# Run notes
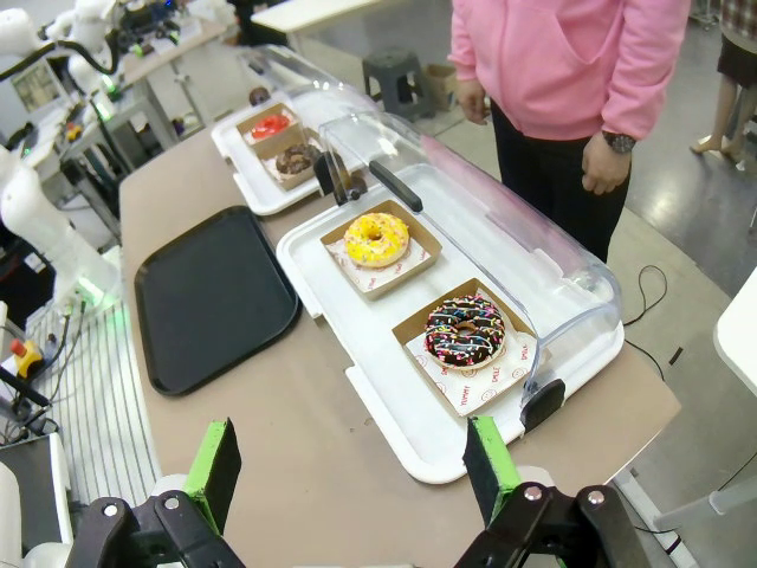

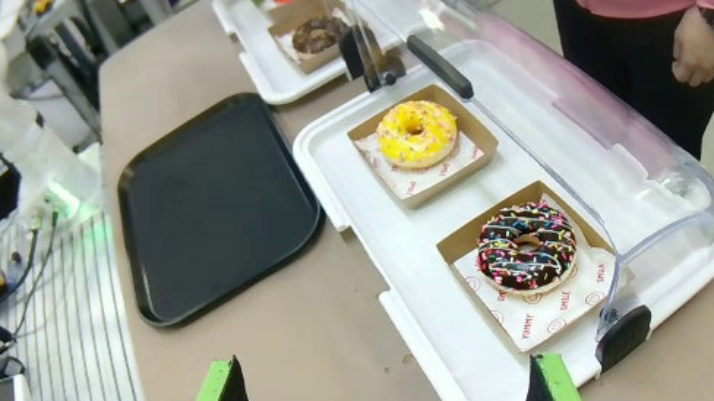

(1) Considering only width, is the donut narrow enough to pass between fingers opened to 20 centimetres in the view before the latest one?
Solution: Yes.
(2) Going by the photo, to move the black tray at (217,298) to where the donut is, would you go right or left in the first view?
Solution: right
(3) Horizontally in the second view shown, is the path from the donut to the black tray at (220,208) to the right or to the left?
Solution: left
